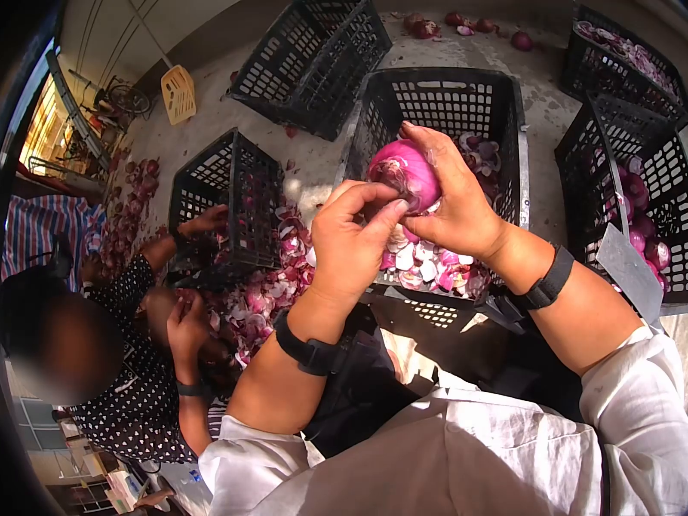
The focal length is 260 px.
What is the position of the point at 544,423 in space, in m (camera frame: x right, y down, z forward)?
(0.172, 0.148, 0.146)

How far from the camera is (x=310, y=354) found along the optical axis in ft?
0.773

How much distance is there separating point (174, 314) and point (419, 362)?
23.19 inches

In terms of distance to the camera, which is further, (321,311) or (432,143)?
(321,311)

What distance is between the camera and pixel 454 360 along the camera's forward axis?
604 mm

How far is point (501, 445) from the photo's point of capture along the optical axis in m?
0.144

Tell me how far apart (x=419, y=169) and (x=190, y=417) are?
51.9cm

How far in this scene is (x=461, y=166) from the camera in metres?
0.213

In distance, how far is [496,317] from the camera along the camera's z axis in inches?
9.83

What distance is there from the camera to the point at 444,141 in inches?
8.43

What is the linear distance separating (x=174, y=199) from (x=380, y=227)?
2.971 feet

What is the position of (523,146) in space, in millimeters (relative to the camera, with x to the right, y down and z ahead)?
(309, -198, 351)

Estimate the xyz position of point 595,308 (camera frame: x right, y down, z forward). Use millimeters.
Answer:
(230, 47, 155)

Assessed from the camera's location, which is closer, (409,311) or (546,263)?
(546,263)

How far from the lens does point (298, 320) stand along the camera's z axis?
0.237m

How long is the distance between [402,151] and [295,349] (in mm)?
207

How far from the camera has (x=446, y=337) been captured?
0.619m

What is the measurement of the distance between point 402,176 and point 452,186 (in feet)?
0.142

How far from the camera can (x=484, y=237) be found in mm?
216

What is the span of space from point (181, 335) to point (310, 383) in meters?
0.289
